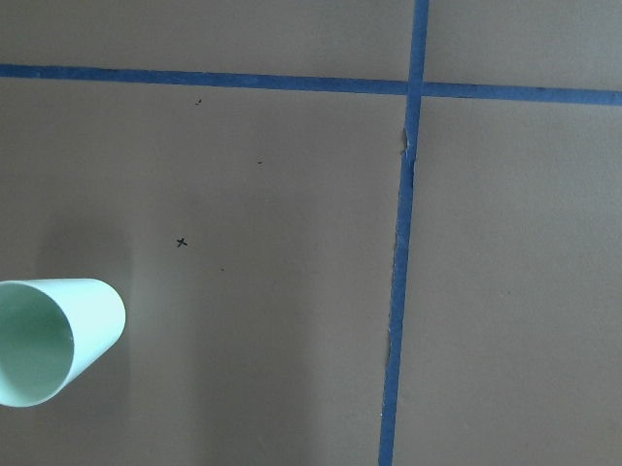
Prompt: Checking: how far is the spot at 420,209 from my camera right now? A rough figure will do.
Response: Measured from the camera, the spot at 420,209 is 32 cm away.

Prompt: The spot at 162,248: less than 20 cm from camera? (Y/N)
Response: N

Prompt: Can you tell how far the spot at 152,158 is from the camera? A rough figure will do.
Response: The distance between the camera and the spot at 152,158 comes out to 34 cm.

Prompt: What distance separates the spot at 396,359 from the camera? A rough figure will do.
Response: Along the camera's viewing axis, the spot at 396,359 is 33 cm out.

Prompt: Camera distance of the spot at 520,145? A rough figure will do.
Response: As far as I can tell, the spot at 520,145 is 32 cm from the camera.

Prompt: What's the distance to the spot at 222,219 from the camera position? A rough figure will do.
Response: In camera coordinates, the spot at 222,219 has a depth of 33 cm.

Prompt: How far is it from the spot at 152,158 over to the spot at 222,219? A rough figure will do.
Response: Between the spot at 152,158 and the spot at 222,219, the distance is 7 cm.

